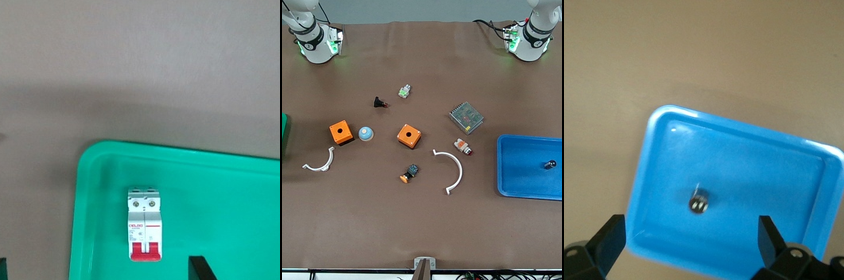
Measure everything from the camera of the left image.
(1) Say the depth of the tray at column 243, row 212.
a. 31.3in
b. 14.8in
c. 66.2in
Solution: b
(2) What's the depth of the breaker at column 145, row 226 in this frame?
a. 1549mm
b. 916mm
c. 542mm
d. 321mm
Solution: d
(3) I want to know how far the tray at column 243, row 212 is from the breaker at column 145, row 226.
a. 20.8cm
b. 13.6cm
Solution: b
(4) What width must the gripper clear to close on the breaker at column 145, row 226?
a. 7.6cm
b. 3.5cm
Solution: b
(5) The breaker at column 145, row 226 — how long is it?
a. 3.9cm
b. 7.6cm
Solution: b
